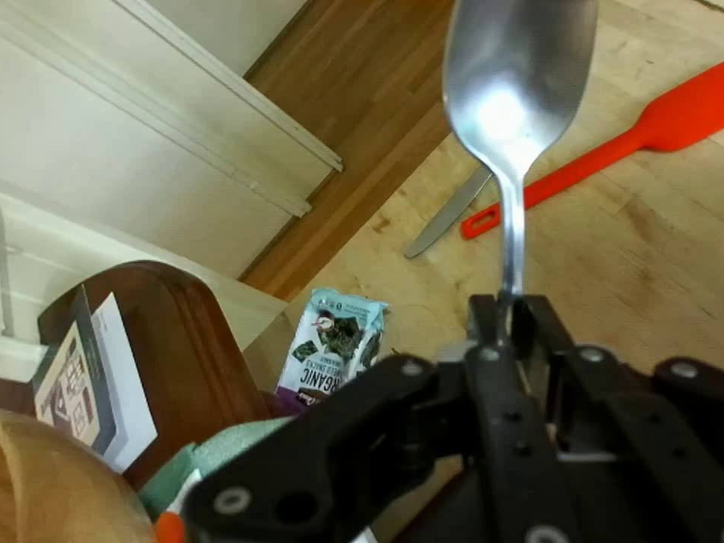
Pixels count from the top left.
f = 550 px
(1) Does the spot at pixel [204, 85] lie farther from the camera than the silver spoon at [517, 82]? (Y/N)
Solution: Y.
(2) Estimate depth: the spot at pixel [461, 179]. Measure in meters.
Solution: Roughly 0.555 meters.
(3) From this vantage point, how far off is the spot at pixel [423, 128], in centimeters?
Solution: Somewhere near 185.3 centimeters.
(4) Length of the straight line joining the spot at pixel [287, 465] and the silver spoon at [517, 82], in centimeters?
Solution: Looks like 11.9 centimeters.
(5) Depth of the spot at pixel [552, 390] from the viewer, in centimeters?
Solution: It's about 13.1 centimeters away.
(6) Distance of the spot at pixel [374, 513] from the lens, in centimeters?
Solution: 11.1 centimeters from the camera.
